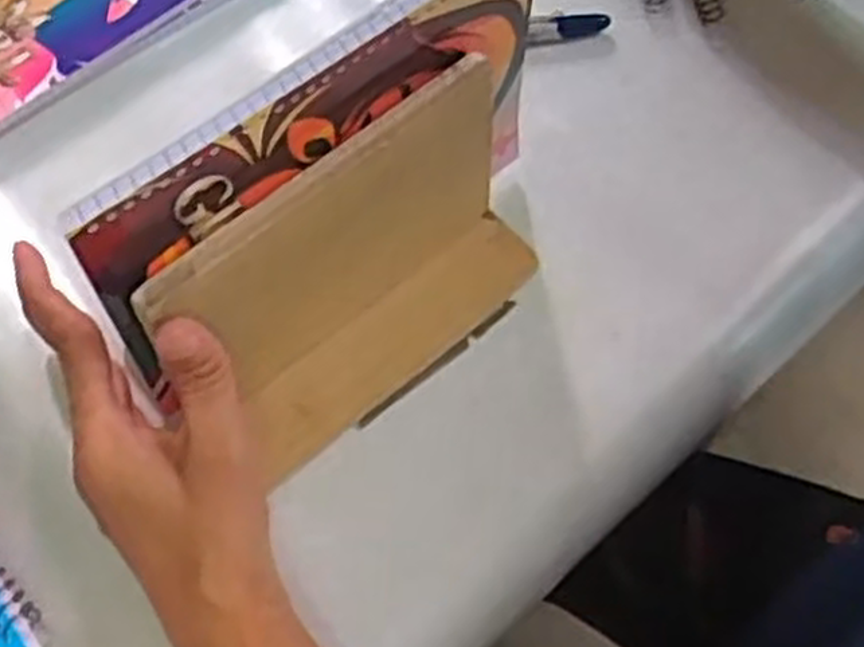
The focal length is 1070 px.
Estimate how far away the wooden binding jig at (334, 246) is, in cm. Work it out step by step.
Endpoints: (140, 322), (490, 68)
Real size ≈ 16.7 cm
Size in pixels = √((490 − 140)² + (322 − 68)²) = 432 px
Depth = focal length × real size ÷ size in pixels = 1070 × 16.7 ÷ 432 = 41.4 cm
